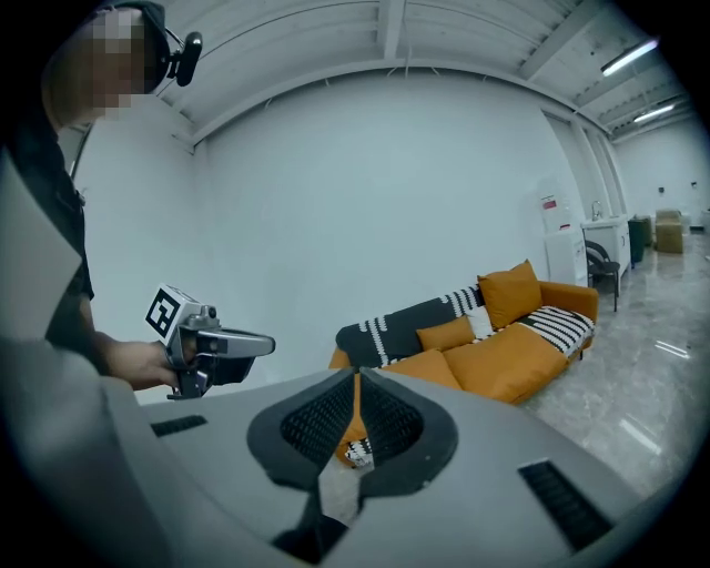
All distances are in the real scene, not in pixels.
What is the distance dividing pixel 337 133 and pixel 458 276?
56.24 inches

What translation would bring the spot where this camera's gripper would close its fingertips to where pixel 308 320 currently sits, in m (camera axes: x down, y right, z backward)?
(0.209, -0.345, -1.078)

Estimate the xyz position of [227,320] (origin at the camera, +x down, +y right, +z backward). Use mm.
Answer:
(298, -1074, -1176)

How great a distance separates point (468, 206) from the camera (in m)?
1.05

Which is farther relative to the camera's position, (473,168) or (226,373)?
(473,168)

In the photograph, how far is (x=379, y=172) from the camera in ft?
3.48

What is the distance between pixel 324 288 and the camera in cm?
115.8

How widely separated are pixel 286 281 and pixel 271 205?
0.59 metres

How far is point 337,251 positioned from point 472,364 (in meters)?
1.00

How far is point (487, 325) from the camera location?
924mm

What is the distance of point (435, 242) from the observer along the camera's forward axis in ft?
3.59

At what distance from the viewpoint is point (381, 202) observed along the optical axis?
3.558ft

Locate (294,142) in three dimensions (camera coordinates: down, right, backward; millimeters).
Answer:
(-1132, -499, -1052)

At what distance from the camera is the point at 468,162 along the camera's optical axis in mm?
1010

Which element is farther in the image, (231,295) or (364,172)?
(231,295)

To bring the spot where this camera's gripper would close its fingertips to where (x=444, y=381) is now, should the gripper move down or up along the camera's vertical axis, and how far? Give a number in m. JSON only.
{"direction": "down", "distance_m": 0.339}

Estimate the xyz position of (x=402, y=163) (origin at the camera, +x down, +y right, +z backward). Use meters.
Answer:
(-0.881, 0.328, -1.045)

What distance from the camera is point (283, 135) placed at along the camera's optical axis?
1.05 m

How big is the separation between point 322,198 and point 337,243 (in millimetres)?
352

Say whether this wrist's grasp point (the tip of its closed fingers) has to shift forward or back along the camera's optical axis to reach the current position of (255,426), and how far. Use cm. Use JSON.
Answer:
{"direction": "back", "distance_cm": 6.6}

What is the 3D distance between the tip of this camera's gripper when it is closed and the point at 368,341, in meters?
1.04

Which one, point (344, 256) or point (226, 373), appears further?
point (344, 256)

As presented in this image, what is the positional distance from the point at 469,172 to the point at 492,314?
1.08m

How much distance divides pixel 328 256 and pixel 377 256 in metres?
0.34

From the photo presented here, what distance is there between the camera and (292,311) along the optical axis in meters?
1.18
